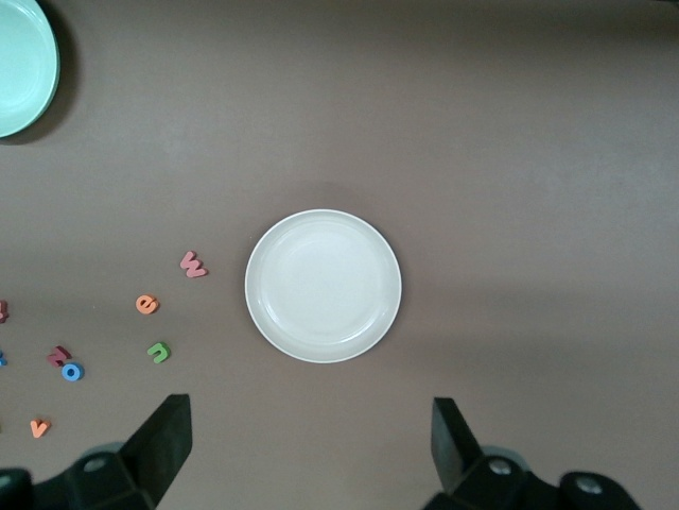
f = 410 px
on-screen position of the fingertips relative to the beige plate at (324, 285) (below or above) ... below
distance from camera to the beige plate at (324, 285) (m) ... 0.54
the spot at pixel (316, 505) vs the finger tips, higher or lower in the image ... lower
